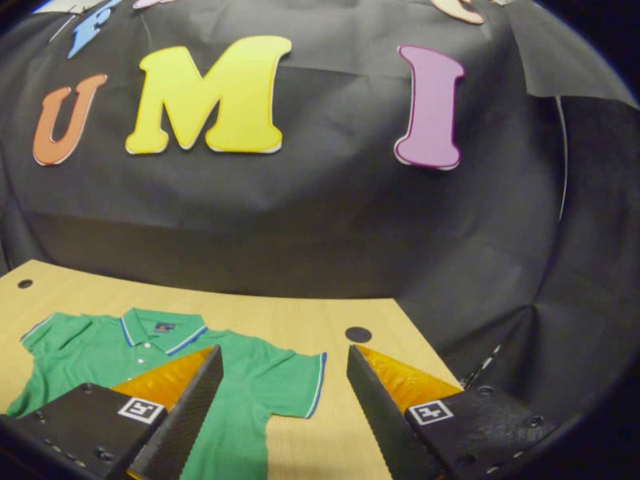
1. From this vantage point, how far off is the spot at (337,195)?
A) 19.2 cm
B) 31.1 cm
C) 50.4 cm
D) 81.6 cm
C
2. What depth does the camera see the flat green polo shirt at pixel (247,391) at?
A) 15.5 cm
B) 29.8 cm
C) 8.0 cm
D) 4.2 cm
B
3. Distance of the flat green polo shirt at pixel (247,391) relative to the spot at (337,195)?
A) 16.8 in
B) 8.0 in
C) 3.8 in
A
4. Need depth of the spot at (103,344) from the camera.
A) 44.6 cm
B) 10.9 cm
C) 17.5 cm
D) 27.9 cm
D
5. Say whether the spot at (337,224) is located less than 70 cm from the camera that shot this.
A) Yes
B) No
A
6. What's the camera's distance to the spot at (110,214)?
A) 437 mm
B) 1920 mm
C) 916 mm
A
